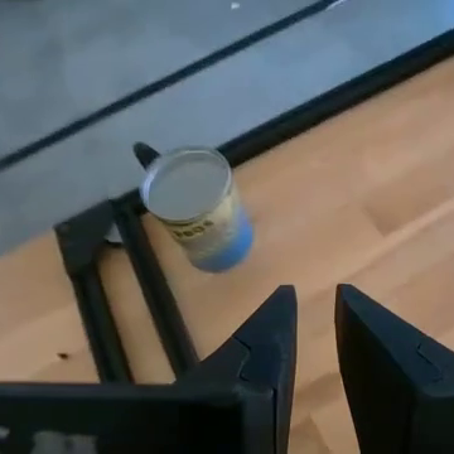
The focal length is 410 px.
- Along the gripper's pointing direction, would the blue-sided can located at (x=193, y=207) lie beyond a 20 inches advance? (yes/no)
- no
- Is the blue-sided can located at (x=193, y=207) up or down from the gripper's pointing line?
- In the gripper's frame, the vertical direction toward the blue-sided can located at (x=193, y=207) is down.
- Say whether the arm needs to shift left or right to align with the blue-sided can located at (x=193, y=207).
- Relative to the gripper, the blue-sided can located at (x=193, y=207) is on the left.
